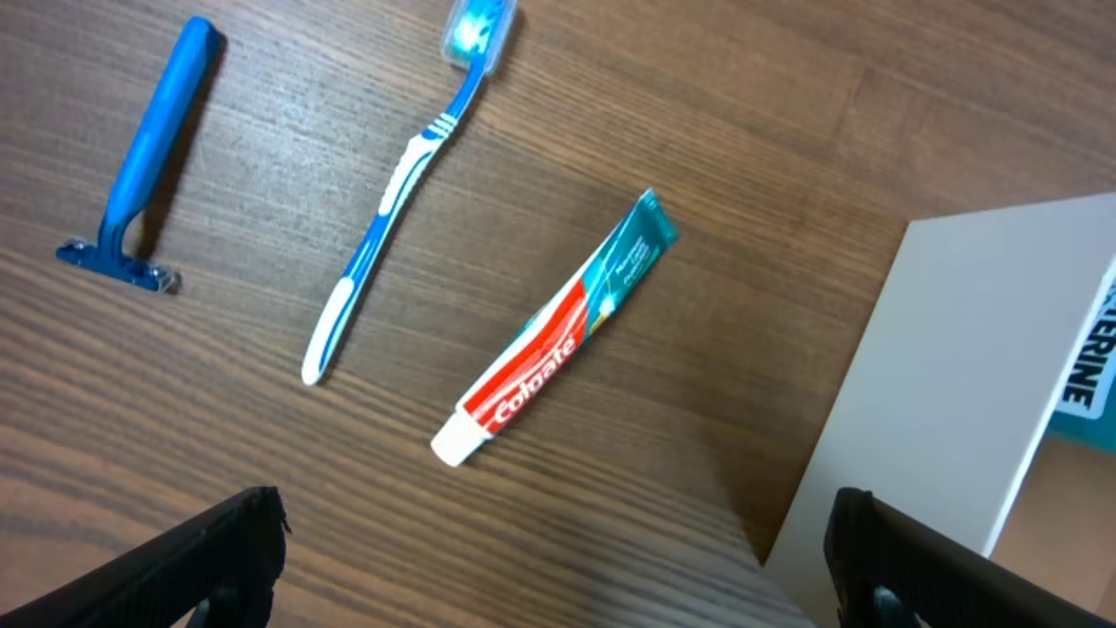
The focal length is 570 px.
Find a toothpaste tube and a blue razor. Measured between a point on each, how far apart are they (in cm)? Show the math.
Toothpaste tube: pixel (586, 302), depth ≈ 23.7 cm
Blue razor: pixel (102, 259), depth ≈ 22.3 cm
Difference in the image plane ≈ 19.4 cm
Depth difference = 23.7 - 22.3 = 1.4 cm
Straight-line distance = sqrt(difference in the image plane^2 + depth difference^2) = sqrt(19.4^2 + 1.4^2) = 19.5 cm
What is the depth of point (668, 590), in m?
0.270
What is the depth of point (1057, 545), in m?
0.289
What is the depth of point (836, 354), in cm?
27.2
